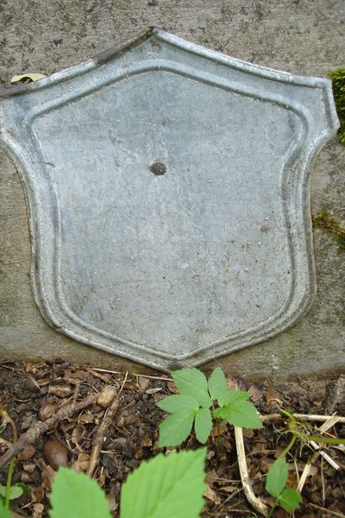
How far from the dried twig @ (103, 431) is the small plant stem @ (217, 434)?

0.086 m.

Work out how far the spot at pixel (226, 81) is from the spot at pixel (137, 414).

0.257 m.

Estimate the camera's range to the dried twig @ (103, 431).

0.525 m.

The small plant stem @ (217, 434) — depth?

0.513 m.

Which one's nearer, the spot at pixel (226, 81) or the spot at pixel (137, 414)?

The spot at pixel (226, 81).

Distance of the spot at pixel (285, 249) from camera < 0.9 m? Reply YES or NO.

YES.

